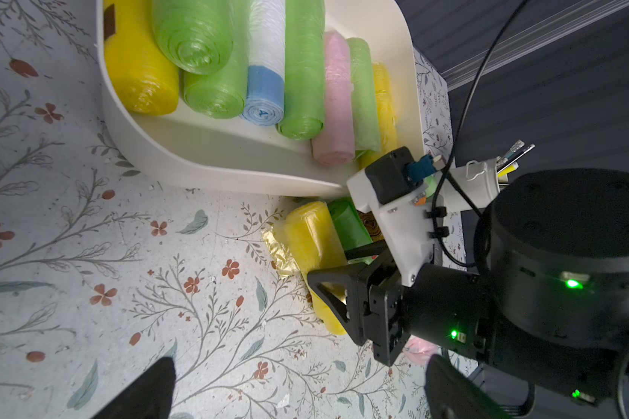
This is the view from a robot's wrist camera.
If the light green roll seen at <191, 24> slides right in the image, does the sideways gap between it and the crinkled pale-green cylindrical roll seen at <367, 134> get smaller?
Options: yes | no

yes

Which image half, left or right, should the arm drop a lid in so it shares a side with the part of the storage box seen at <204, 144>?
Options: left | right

left

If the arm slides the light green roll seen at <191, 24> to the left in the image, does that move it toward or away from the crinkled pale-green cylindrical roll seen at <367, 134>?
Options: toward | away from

away from

